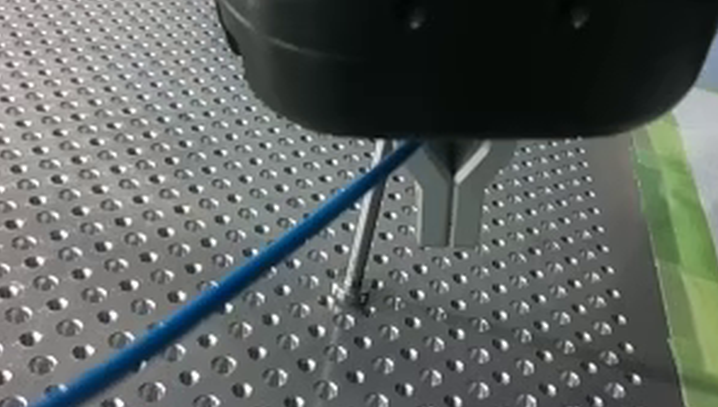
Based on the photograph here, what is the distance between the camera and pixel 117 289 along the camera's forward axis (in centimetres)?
30.9

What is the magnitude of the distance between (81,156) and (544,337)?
0.813ft

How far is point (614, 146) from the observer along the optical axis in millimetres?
526

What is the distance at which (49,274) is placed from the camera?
309mm

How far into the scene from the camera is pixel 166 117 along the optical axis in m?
0.436

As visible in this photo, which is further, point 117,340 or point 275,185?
point 275,185

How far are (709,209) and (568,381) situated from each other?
0.224m

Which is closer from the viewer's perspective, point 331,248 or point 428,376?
point 428,376

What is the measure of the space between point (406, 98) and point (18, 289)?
0.856 ft

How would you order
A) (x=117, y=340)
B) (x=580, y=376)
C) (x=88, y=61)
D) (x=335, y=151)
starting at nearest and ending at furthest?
(x=117, y=340) < (x=580, y=376) < (x=335, y=151) < (x=88, y=61)

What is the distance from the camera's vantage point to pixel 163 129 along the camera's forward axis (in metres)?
0.423

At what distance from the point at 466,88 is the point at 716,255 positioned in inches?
15.71

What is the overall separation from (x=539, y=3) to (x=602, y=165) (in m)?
0.446

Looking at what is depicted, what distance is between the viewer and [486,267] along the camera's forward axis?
0.371 m

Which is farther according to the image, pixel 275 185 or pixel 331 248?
pixel 275 185

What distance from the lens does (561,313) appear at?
1.157 feet

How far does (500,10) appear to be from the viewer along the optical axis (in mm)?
77

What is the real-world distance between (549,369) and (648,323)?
7.4 centimetres

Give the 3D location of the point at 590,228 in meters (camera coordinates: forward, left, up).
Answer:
(0.423, -0.135, -0.015)

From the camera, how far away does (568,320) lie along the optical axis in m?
0.350

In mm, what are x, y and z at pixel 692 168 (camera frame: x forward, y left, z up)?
(529, -244, 26)

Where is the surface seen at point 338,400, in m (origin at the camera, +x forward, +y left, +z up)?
(0.281, 0.008, -0.075)

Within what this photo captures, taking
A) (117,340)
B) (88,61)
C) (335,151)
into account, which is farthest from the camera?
(88,61)
